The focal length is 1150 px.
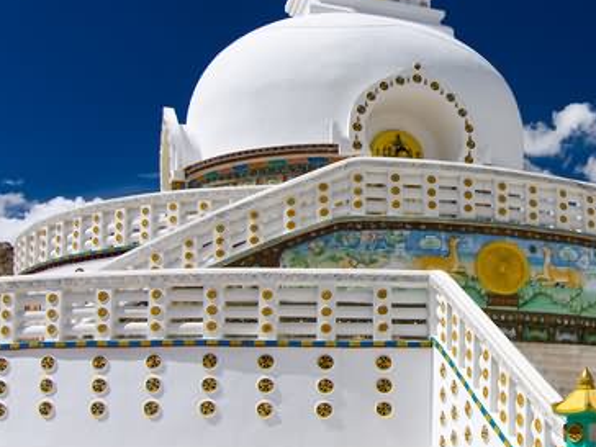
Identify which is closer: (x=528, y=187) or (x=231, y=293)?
(x=231, y=293)

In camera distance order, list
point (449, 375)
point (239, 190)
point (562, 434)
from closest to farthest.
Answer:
point (562, 434), point (449, 375), point (239, 190)

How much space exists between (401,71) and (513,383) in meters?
11.5

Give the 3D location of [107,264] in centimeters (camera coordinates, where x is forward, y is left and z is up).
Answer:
(1773, 274, -58)

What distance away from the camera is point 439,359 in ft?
45.4

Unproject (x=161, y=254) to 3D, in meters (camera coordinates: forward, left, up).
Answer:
(16.75, 1.86, -0.42)

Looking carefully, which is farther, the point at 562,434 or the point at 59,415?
the point at 59,415

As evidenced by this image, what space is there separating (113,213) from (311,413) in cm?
879

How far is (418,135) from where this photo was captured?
74.8 ft

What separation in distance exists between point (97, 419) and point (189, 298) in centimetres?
177

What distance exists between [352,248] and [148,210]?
573 cm

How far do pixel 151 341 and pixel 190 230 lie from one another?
2823 millimetres

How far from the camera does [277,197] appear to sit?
16.9 metres

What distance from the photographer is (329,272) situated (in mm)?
14136

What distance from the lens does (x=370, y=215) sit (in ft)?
54.8

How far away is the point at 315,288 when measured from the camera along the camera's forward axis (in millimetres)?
14156

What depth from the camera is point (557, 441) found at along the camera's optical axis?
429 inches

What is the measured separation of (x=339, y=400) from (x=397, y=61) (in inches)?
412

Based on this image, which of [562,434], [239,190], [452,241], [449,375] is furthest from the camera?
[239,190]

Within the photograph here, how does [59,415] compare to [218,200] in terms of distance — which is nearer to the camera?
[59,415]

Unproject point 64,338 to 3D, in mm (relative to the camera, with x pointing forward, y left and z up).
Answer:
(14793, 2766, -1366)

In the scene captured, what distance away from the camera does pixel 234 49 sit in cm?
2476

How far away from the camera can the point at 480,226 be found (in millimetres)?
16564
